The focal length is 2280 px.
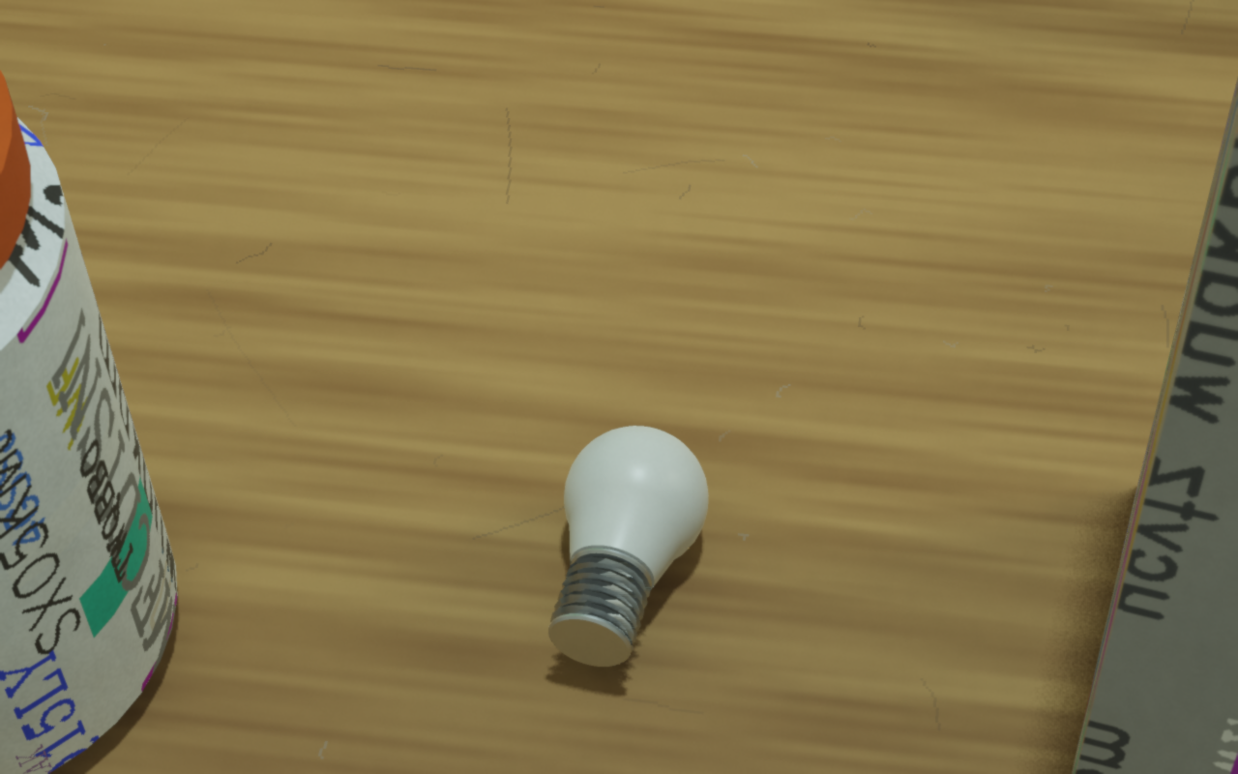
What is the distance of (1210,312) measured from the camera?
8.85 inches

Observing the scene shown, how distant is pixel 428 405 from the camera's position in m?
0.404

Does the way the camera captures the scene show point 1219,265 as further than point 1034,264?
No

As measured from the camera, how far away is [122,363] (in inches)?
16.23

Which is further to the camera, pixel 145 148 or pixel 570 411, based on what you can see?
pixel 145 148

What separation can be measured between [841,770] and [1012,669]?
0.111ft

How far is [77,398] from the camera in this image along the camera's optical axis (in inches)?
12.40

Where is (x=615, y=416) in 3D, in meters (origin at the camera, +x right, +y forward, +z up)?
(-0.001, 0.401, -0.005)

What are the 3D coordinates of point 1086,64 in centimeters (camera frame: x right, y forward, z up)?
(9.4, 45.6, 6.4)

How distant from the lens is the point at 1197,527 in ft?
0.820

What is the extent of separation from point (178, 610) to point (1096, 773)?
159 mm

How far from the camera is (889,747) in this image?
357mm

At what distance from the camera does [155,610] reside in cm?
35.8

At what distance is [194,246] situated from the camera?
0.430 meters

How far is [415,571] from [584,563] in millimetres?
35

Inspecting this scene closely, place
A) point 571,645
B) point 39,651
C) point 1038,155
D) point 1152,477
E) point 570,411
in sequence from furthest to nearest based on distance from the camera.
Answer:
point 1038,155, point 570,411, point 571,645, point 39,651, point 1152,477
